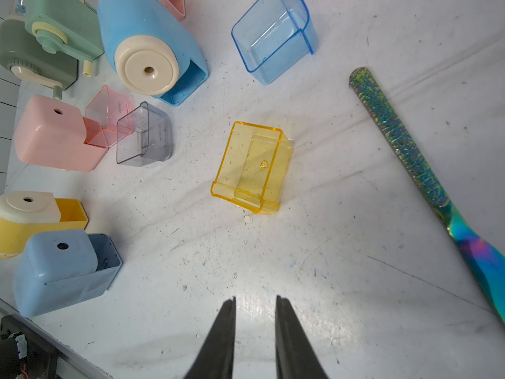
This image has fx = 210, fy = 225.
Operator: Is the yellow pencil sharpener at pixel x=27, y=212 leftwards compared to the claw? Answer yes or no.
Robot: Yes
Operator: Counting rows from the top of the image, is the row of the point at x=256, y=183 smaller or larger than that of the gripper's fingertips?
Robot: Smaller
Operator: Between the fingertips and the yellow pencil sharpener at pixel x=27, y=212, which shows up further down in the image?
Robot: The fingertips
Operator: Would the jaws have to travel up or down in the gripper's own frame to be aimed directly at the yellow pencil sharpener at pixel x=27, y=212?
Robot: Down
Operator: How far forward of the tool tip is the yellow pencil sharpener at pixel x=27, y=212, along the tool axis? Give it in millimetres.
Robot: 143 millimetres
